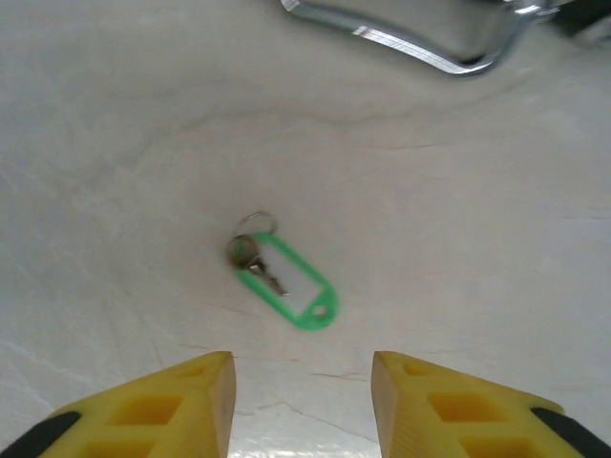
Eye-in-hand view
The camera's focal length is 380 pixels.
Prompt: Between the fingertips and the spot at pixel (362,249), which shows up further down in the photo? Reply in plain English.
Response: In the photo, the fingertips appear further down.

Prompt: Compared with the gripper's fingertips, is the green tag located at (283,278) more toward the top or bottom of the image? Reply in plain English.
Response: The green tag located at (283,278) is nearer the top of the image than the gripper's fingertips.

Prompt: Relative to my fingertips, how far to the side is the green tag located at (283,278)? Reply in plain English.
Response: Laterally, the green tag located at (283,278) lies away from the gripper tips by 7 mm left.

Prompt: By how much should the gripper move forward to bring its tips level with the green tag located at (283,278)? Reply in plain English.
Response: The forward distance from the fingertips along the gripper's pointing direction to the green tag located at (283,278) is 60 mm.

